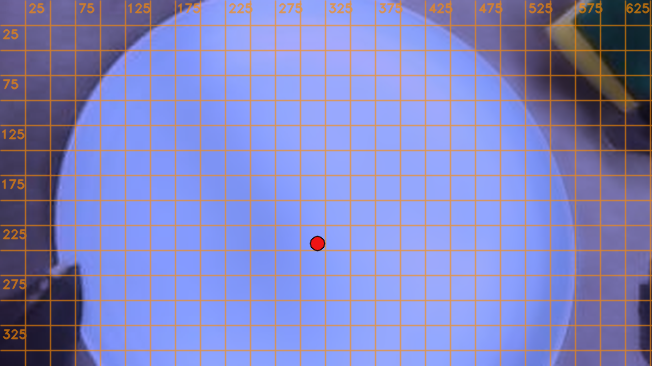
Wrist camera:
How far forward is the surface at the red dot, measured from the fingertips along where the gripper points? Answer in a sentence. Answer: Along the tool axis, the surface at the red dot sits beyond the tool tip by 204 mm.
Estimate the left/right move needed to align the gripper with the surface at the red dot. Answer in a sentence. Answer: The lateral offset of the surface at the red dot from the gripper fingertips is 18 mm to the left.
